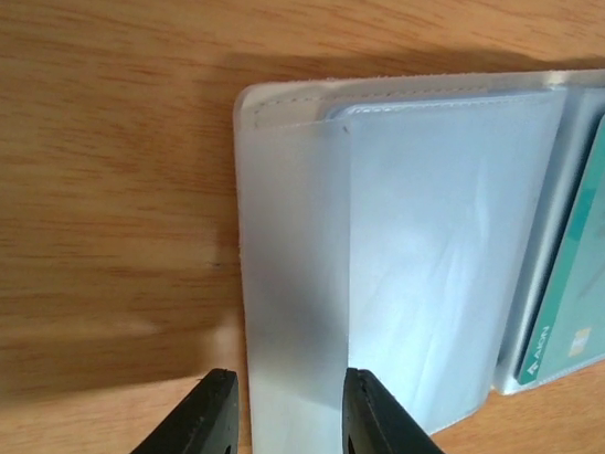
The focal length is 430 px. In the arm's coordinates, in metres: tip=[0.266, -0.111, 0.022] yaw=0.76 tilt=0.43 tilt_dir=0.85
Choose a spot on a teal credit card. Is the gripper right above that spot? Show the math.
Teal credit card: pixel (592, 301)
Going straight down, the gripper lands at: (279, 374)
Offset right in the image ~ 0.105 m
Offset up in the image ~ -0.004 m
Image right, in the arm's axes = (cos(yaw), sin(yaw)) = (cos(0.76), sin(0.76)) = (0.725, 0.689)
Image up, in the arm's axes = (-sin(yaw), cos(yaw)) = (-0.689, 0.725)
Move = offset right * image right + offset up * image up = 0.105 * (0.725, 0.689) + (-0.004) * (-0.689, 0.725) = (0.079, 0.069) m
New position = tip + move = (0.266, -0.111) + (0.079, 0.069) = (0.345, -0.042) m
Length of the move = sqrt(0.079**2 + 0.069**2) = 0.105 m
Lined up (within 0.02 m)? 0.105 >= 0.02, so no
